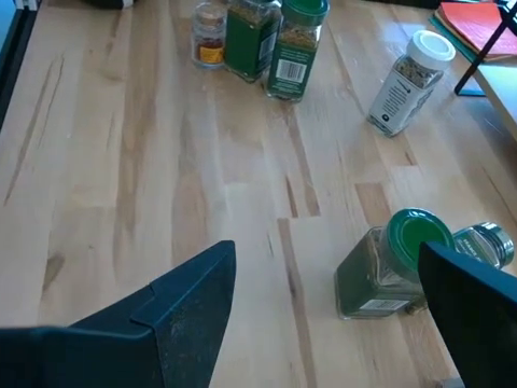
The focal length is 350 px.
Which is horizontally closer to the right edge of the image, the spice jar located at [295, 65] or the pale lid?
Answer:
the pale lid
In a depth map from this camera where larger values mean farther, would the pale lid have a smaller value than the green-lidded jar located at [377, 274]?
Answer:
no
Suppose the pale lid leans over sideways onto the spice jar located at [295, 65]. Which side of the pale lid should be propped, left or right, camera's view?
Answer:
left
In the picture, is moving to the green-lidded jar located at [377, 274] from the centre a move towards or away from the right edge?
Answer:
towards
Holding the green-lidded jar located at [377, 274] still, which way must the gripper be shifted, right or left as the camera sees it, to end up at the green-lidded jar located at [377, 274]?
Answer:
right
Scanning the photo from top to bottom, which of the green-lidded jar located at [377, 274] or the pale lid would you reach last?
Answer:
the green-lidded jar
